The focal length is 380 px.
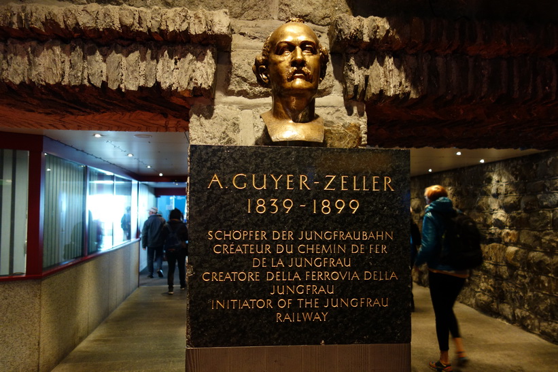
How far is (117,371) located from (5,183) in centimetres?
180

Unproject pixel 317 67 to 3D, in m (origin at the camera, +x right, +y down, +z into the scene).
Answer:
(0.14, -0.45, 1.45)

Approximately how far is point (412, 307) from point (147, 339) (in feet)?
10.4

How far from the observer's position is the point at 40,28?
55.7 inches

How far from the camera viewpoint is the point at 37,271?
3.14m

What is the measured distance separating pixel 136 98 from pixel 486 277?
4.90m

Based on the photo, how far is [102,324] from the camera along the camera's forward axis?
4527 millimetres

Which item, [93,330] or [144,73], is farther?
[93,330]

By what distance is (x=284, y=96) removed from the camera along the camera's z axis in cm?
145

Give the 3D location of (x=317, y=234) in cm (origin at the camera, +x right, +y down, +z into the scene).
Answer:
(13, 16, 127)

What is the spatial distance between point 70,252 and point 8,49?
299cm

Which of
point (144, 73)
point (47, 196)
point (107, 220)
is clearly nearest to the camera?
point (144, 73)

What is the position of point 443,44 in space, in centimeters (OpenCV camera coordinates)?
(67, -58, 156)

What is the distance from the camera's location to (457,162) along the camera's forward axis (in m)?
5.01

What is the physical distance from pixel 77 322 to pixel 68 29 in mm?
3303

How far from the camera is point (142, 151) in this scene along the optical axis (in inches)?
177

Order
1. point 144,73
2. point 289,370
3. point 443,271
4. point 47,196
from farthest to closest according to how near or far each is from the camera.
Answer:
point 47,196 > point 443,271 > point 144,73 > point 289,370

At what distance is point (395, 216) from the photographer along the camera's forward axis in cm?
130

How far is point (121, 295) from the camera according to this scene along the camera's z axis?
556 cm

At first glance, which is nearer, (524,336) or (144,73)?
(144,73)

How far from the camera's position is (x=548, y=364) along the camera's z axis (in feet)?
10.7

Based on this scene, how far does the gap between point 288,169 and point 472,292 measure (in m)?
4.92
